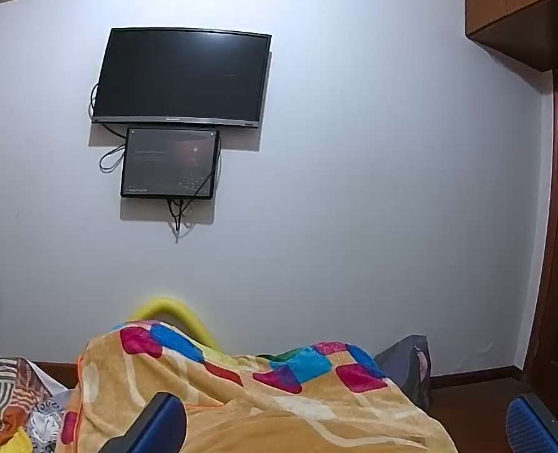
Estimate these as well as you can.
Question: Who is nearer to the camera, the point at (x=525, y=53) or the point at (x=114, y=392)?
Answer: The point at (x=114, y=392)

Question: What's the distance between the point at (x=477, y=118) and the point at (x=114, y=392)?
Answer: 205 cm

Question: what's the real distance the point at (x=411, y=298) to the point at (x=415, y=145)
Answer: 77 cm

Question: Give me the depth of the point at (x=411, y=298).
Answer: 183 cm

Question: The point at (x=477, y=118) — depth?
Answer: 185 cm

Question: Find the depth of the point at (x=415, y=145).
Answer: 179 cm

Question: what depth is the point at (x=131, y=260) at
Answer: 158 cm

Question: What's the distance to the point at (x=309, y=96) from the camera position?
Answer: 168 cm

